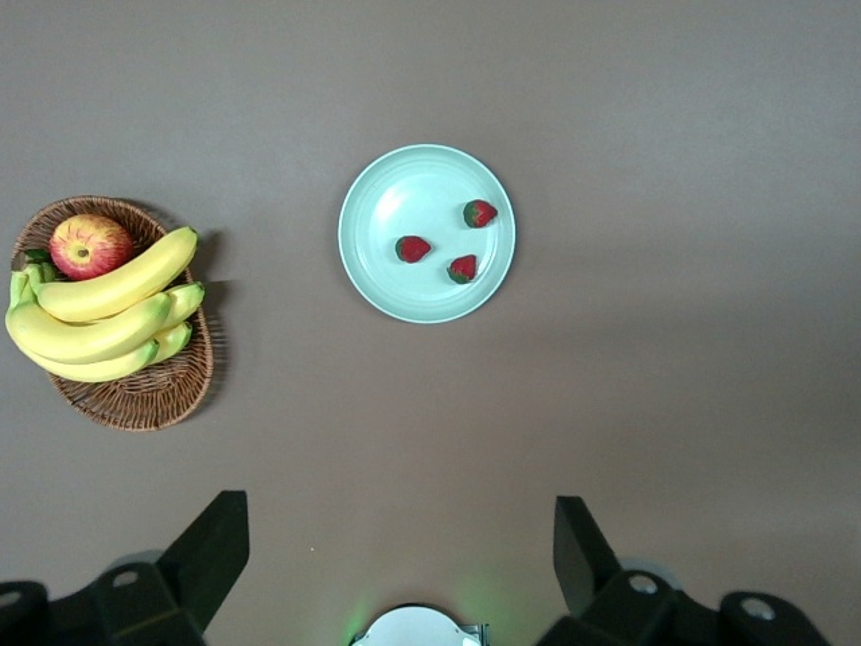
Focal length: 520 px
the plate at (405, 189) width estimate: 19.9 cm
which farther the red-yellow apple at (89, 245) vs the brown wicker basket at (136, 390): The brown wicker basket
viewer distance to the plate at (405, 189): 59.3 cm
